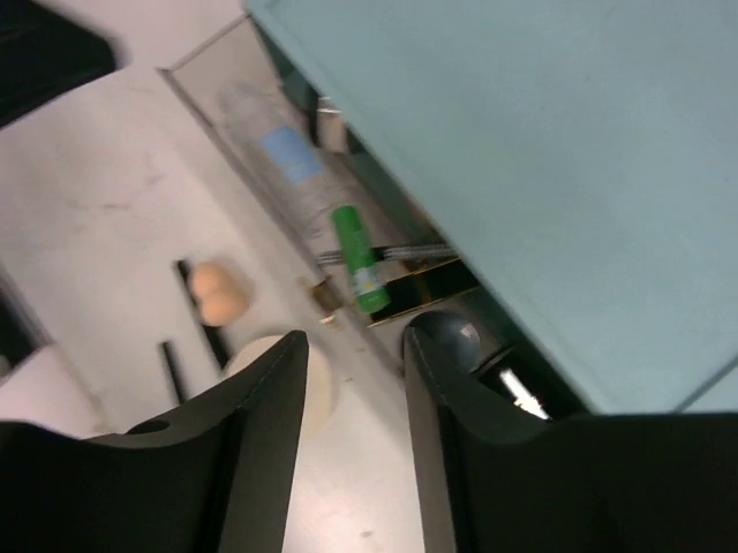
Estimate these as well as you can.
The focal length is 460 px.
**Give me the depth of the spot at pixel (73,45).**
7.0 inches

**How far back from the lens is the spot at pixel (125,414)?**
15.2 inches

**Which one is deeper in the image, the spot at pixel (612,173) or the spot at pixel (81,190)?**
The spot at pixel (81,190)

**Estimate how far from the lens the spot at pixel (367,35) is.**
9.8 inches

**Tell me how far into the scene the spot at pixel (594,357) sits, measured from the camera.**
8.3 inches

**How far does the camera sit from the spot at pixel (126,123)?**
17.1 inches

